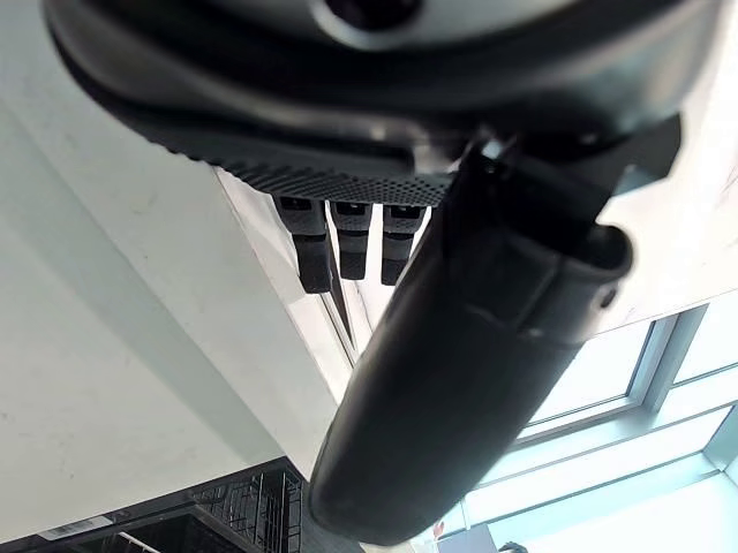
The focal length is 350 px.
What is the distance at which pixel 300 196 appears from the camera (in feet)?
0.289

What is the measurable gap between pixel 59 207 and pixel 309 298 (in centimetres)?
9.8

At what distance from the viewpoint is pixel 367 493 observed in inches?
2.95

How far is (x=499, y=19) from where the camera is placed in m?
0.041

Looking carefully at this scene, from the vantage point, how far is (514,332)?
5.5cm

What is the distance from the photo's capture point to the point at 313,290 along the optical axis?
0.148m

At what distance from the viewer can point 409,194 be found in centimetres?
8.6

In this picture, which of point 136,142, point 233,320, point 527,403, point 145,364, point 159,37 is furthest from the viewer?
point 145,364

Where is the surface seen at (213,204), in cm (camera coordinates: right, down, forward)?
(-5.4, -2.7, 11.0)

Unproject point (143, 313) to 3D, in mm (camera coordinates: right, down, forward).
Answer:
(-107, 11, 155)

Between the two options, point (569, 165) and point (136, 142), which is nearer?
point (569, 165)

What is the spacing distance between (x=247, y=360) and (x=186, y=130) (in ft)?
0.372

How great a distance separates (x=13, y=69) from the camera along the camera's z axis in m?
0.085

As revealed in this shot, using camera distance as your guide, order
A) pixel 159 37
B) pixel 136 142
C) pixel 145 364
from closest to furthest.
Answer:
pixel 159 37, pixel 136 142, pixel 145 364

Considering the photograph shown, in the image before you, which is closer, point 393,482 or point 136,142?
point 393,482

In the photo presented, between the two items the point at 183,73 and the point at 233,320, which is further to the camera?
the point at 233,320

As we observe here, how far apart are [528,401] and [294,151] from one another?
0.192 feet

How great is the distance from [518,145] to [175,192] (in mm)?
98

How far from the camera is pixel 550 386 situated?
0.204 ft

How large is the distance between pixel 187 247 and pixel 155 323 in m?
0.067

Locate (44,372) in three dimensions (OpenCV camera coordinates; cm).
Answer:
(-16.9, 4.1, 17.2)

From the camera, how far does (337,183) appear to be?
0.257ft
